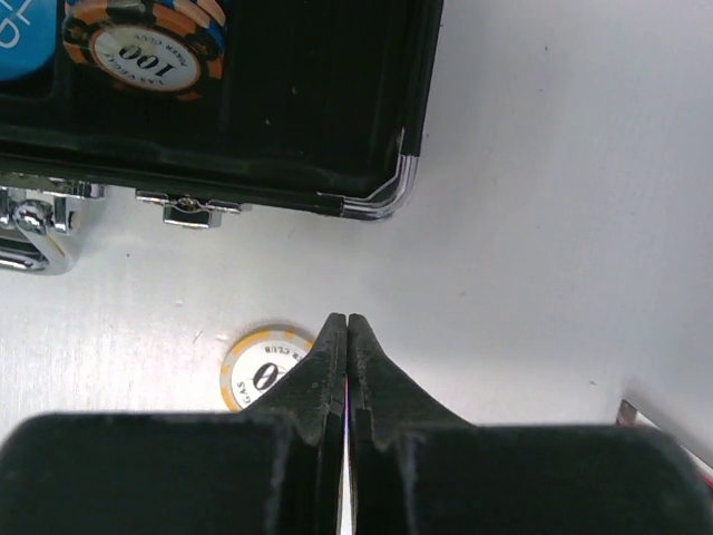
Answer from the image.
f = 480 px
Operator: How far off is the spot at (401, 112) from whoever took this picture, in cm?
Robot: ~13.0 cm
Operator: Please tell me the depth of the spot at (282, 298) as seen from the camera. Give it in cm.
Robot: ~17.3 cm
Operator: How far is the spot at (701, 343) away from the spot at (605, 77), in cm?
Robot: ~11.2 cm
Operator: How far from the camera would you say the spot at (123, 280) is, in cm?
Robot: ~16.7 cm
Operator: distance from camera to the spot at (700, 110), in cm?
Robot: ~17.3 cm
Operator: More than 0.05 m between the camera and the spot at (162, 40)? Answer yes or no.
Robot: yes
